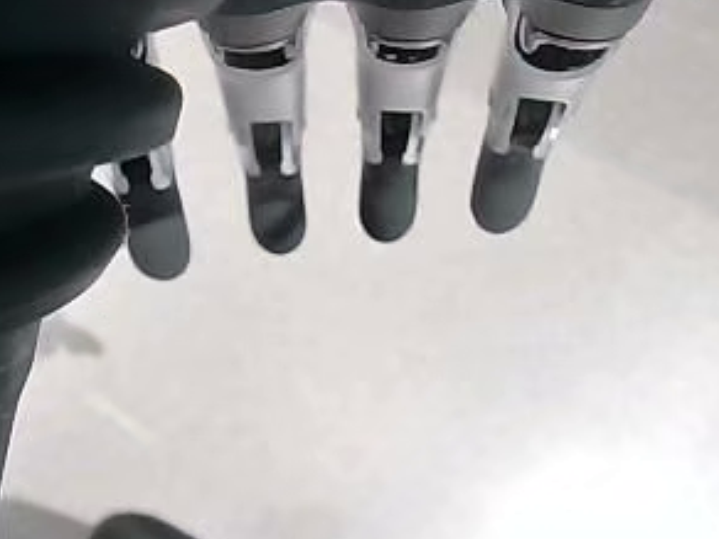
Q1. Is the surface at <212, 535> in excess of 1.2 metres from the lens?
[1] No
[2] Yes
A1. 1

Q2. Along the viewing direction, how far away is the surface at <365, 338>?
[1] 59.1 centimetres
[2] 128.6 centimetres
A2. 1

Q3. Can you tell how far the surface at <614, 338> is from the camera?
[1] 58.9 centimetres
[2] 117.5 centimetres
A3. 1

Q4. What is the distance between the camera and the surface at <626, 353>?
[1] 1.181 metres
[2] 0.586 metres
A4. 2

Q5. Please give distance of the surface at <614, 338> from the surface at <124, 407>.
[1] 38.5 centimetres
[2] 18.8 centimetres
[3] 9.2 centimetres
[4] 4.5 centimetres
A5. 1

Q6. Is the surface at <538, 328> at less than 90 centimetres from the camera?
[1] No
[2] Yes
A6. 2

